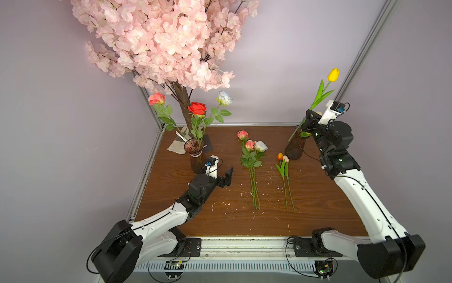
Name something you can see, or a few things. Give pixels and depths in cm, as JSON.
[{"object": "pink rose", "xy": [244, 160], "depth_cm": 102.5}, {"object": "pink rose", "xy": [250, 145], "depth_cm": 105.5}]
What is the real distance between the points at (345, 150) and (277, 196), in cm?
45.4
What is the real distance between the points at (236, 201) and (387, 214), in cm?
60.3
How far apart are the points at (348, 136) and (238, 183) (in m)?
0.603
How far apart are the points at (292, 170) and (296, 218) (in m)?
0.265
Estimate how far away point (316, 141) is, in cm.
59.9
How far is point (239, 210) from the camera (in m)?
0.854
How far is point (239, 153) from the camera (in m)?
1.082
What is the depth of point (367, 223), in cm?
42.6
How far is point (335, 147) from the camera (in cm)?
51.8
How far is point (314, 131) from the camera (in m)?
0.613
